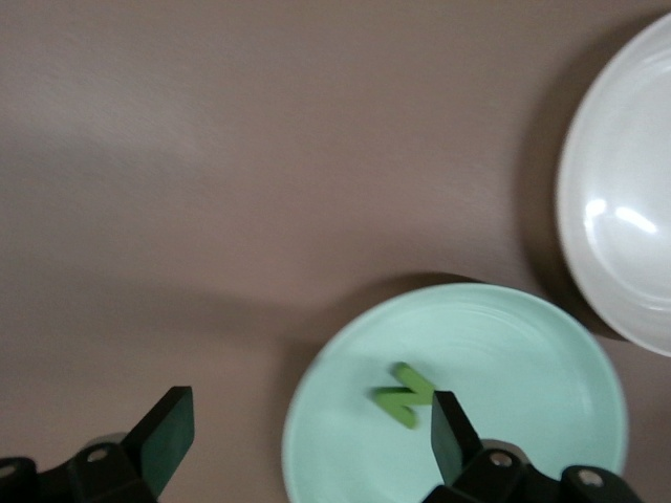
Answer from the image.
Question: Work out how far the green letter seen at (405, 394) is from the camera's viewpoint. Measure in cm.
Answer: From where the picture was taken, the green letter seen at (405, 394) is about 23.4 centimetres away.

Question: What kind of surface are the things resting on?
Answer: They are on a plain, smooth brownish surface.

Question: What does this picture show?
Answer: A robot gripper's two dark fingers reach into view over a pale green plate holding a small green letter-like piece, with part of a white plate at the right.

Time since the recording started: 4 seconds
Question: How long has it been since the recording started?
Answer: It has been 4 seconds since the recording started.

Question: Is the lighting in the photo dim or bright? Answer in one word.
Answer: Dim

